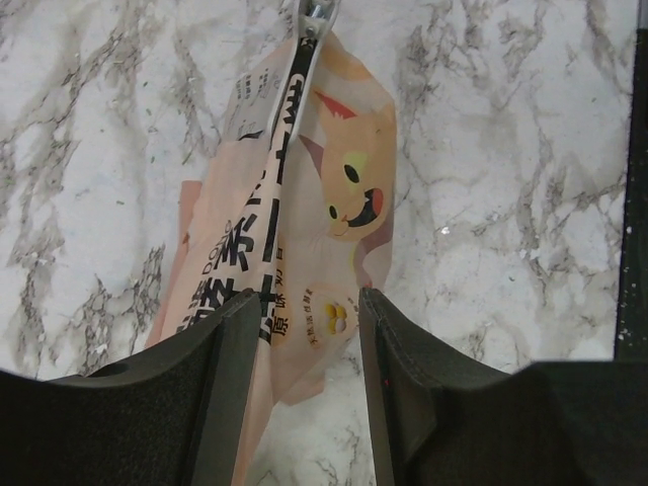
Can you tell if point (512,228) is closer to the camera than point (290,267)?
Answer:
nope
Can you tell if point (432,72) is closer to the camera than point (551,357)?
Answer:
nope
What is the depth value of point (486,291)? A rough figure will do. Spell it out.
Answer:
three hundred twenty-five millimetres
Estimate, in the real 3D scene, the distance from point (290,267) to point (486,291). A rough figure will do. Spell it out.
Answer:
two hundred four millimetres
